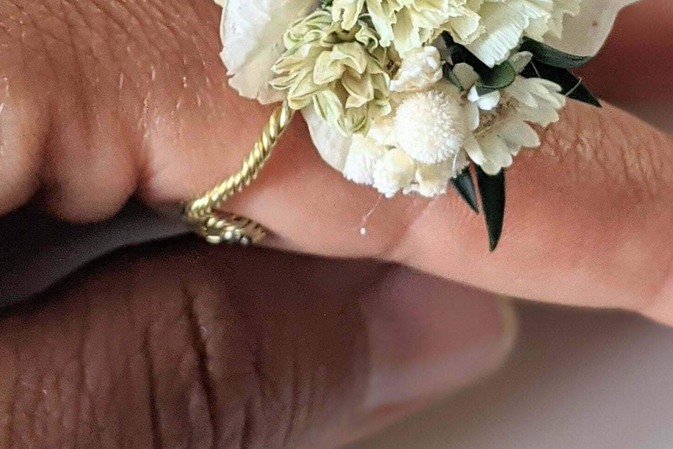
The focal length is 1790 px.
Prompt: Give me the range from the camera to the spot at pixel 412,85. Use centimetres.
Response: 15.3 centimeters.

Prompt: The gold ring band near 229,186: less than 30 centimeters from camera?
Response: Yep.

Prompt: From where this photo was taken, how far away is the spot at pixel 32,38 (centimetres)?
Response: 16.8 centimeters.

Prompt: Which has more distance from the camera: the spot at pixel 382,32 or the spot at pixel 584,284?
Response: The spot at pixel 584,284.

